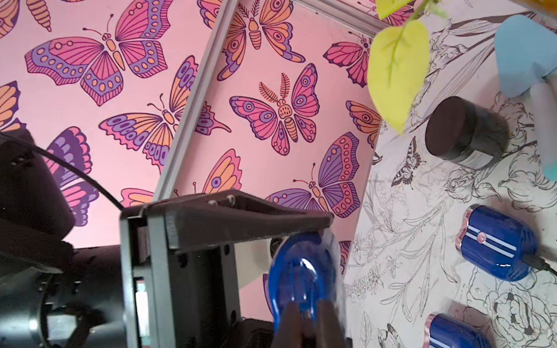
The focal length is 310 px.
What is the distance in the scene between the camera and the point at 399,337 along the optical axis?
427 millimetres

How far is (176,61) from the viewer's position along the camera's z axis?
2.217 feet

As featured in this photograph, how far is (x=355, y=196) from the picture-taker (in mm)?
735

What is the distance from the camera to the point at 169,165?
0.649 metres

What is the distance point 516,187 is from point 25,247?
0.394 m

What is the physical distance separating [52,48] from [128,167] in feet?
0.871

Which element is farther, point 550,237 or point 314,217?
point 550,237

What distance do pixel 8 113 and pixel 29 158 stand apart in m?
0.604

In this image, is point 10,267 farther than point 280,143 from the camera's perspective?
No

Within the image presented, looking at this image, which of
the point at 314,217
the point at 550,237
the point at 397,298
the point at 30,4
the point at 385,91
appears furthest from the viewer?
the point at 30,4

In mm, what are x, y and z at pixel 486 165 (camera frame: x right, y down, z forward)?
(240, -9, 334)

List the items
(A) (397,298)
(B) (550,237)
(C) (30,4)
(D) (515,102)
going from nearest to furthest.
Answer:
(B) (550,237) < (D) (515,102) < (A) (397,298) < (C) (30,4)

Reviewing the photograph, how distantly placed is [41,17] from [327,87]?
60.7cm

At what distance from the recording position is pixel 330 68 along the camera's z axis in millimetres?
727

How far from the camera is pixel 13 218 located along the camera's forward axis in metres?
0.174

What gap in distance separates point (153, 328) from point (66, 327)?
5.3 cm

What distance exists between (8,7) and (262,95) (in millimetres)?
518

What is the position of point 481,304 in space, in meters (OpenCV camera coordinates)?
(0.209, 0.123, 0.311)

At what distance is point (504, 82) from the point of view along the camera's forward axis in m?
0.329

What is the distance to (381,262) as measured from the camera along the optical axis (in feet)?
1.693

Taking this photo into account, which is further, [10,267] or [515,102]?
[515,102]

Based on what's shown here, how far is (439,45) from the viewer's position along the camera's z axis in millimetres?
502

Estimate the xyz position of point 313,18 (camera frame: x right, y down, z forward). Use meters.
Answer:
(0.088, -0.357, 0.720)
